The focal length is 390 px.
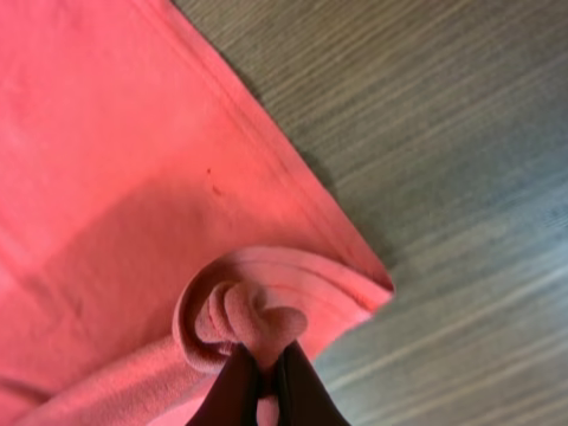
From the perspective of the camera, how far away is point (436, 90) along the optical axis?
0.171 meters

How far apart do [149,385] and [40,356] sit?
74 millimetres

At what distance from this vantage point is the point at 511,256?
180 mm

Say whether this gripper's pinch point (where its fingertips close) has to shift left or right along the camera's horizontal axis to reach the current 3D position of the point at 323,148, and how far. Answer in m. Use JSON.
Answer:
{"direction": "right", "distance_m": 0.021}

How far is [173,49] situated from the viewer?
7.24 inches

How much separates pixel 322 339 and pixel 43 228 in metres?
0.165

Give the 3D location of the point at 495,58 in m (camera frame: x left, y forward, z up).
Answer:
(-0.091, 0.166, 0.066)

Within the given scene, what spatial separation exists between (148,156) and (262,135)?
0.199 feet

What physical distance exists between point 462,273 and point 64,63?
0.737ft

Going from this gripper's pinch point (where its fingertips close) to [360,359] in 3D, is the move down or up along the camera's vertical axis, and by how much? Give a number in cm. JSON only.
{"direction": "down", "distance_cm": 4.1}

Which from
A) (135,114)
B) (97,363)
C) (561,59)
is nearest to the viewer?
(561,59)

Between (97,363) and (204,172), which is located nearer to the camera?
(204,172)

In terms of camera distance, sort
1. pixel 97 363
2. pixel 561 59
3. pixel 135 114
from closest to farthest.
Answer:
pixel 561 59 < pixel 135 114 < pixel 97 363

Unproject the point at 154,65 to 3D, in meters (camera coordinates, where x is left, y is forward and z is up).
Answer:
(0.064, 0.186, 0.073)

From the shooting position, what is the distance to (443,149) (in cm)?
17.6

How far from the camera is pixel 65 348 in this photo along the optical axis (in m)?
0.223

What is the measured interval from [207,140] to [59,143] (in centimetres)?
8.3

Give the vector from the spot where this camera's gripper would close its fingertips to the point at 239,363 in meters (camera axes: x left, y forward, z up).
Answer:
(0.006, -0.020, 0.005)

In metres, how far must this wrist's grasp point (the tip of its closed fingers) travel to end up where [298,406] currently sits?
0.036

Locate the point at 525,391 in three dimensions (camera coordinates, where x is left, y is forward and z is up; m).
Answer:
(-0.119, 0.191, -0.088)

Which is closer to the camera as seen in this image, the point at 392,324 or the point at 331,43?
the point at 331,43

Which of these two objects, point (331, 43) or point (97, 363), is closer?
point (331, 43)

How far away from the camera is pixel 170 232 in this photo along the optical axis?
20.1cm

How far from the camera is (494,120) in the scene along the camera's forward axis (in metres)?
0.170

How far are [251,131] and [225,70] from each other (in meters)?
0.032

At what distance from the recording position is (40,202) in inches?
8.23

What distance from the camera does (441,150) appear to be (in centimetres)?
17.6
